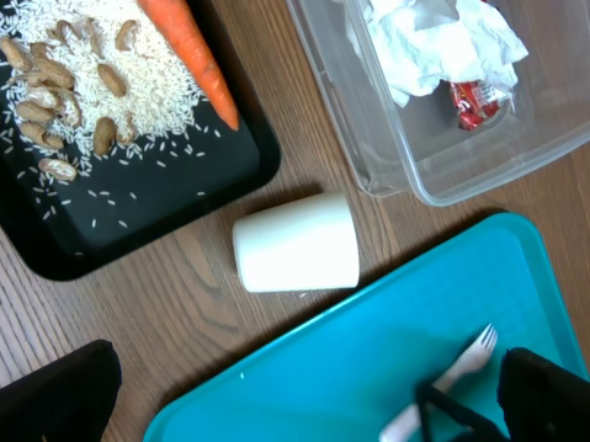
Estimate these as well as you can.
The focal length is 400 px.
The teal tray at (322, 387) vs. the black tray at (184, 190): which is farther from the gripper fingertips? teal tray
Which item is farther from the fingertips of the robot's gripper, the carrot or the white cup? carrot
